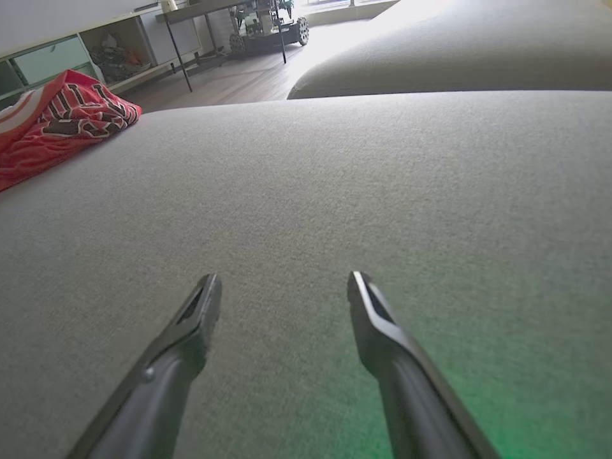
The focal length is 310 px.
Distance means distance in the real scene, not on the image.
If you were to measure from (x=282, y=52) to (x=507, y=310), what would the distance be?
2.502 meters

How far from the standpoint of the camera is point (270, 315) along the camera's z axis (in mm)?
130

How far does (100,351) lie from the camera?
0.432 feet

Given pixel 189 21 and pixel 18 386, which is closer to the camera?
pixel 18 386

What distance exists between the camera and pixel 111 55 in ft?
6.356

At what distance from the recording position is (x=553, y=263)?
12.8 centimetres

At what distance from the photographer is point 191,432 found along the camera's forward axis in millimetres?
103

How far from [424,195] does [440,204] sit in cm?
1.0

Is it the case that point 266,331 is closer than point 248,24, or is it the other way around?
point 266,331

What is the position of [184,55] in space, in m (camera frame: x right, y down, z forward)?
(-0.883, -1.274, 2.231)

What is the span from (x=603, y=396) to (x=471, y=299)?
0.044m

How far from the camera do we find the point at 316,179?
20.3 cm

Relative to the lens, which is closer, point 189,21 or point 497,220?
point 497,220

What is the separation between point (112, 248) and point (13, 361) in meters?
0.074

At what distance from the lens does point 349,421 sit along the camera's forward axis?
0.098 metres

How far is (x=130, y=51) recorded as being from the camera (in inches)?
79.45

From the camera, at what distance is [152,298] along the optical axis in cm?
14.8

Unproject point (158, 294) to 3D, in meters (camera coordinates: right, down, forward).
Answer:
(-0.072, 0.032, 0.149)

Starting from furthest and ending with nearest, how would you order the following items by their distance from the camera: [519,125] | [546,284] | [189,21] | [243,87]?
[189,21] > [243,87] > [519,125] > [546,284]

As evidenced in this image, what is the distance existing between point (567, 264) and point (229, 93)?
1897 mm

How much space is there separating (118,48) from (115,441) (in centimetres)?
258.2

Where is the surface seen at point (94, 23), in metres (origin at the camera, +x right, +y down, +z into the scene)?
(-1.249, -1.229, 1.732)

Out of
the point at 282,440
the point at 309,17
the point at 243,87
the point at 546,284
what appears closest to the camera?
the point at 282,440
